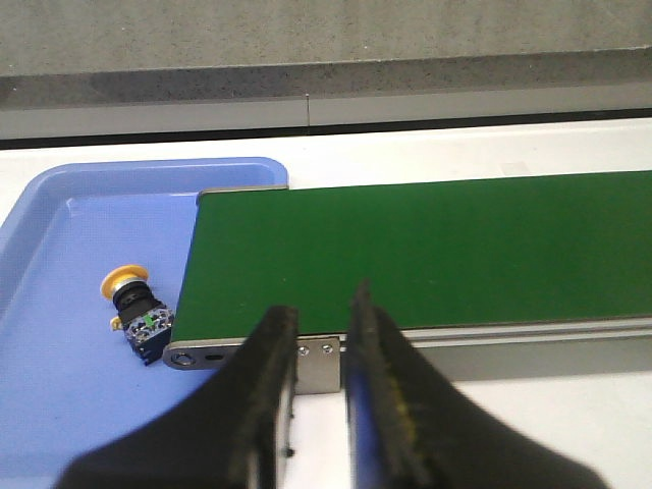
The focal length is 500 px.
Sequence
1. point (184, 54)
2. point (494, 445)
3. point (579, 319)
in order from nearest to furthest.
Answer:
point (494, 445) < point (579, 319) < point (184, 54)

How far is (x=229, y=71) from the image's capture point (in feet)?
1.766

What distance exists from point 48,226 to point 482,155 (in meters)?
0.458

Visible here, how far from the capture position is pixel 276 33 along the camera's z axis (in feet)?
1.928

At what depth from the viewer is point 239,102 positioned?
1.868ft

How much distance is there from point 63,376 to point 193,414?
37.8cm

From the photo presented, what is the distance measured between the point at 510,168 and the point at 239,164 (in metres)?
0.290

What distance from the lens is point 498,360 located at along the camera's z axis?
36.7 cm

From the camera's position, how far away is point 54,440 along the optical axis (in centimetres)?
34.9

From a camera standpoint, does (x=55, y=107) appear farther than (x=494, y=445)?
Yes

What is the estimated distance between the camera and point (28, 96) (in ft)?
1.810

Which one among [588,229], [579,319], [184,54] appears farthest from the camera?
[184,54]

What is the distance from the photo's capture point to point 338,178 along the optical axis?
0.546m

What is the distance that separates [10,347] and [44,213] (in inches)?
5.66

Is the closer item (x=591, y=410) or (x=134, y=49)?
(x=591, y=410)

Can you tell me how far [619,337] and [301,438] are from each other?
0.231 metres

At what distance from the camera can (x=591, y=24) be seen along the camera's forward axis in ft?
1.848

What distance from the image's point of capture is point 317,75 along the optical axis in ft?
1.791

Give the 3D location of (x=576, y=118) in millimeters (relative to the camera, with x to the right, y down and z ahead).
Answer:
(295, -125, 600)

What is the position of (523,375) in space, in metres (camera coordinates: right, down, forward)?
(0.147, 0.114, 0.379)

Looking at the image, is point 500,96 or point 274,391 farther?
point 500,96

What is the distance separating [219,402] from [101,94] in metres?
0.560

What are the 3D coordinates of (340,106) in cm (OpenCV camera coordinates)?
(1.6, -13.5, 57.8)
